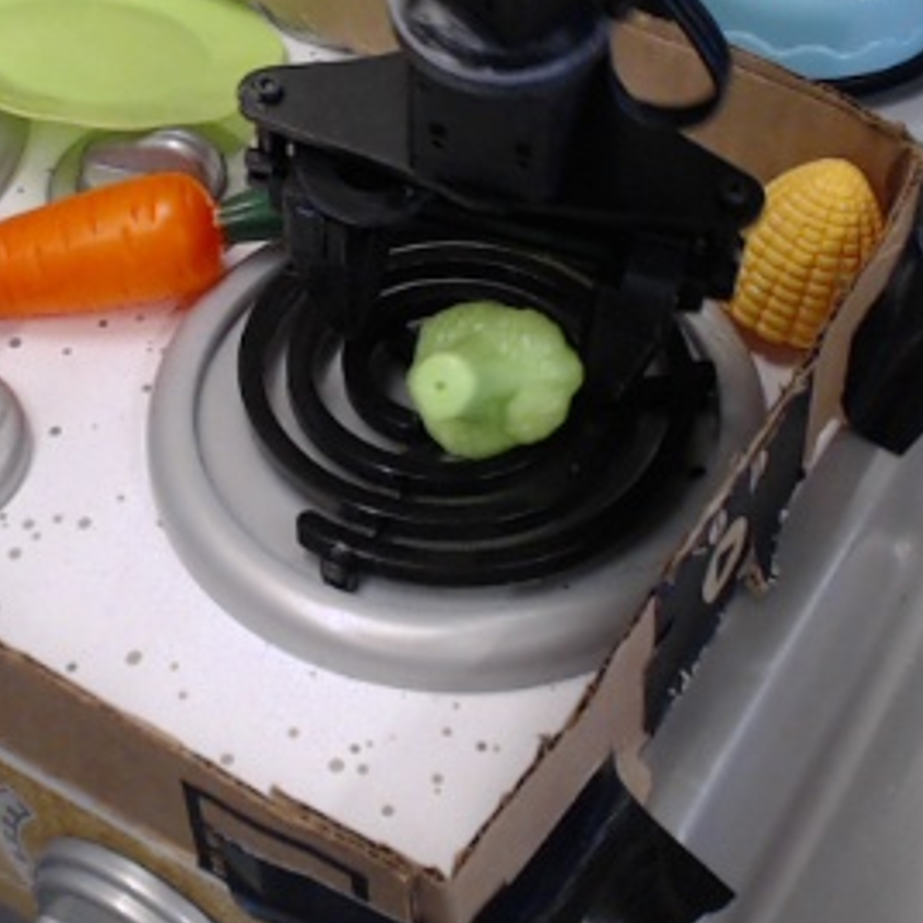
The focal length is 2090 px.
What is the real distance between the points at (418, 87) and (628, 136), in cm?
4.8
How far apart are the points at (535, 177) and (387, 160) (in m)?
0.030
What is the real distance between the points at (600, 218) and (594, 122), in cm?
2.1
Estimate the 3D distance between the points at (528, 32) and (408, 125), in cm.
5.9
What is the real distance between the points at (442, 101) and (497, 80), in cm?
2.5
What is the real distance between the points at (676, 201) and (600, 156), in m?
0.017
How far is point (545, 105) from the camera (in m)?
0.366
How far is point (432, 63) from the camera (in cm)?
35.5
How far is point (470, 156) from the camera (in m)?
0.387
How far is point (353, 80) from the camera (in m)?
0.409
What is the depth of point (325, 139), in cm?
40.4
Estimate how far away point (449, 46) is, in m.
0.355
